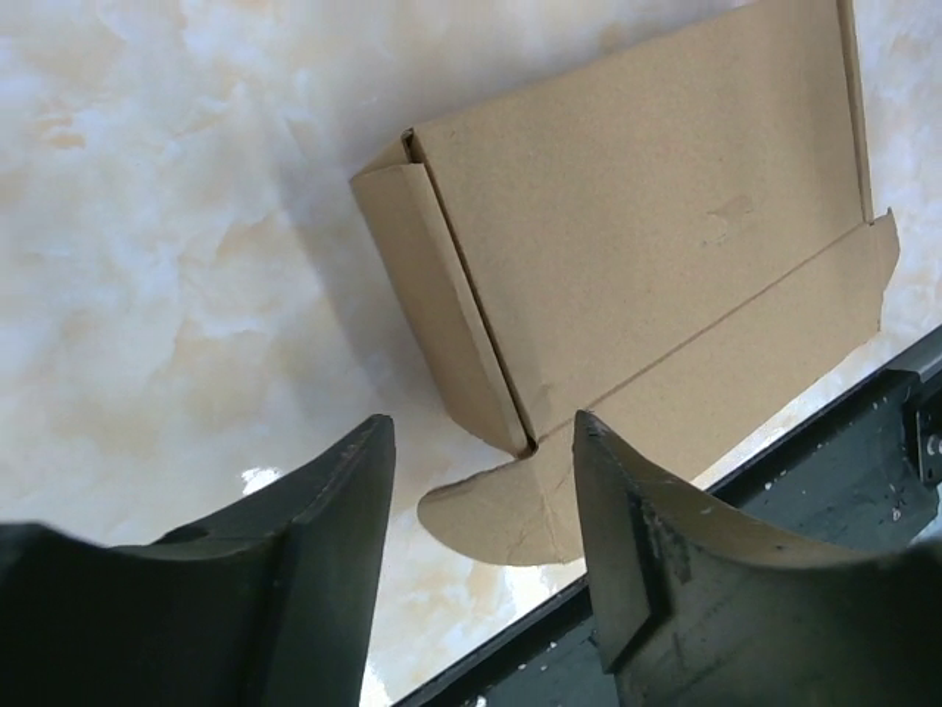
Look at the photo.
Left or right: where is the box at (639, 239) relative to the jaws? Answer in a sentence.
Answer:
Relative to my fingers, the box is on my right.
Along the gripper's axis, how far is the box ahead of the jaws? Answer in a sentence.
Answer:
Ignoring sideways offset, the box is ahead of the fingertips along the gripper's axis by 0.056m.
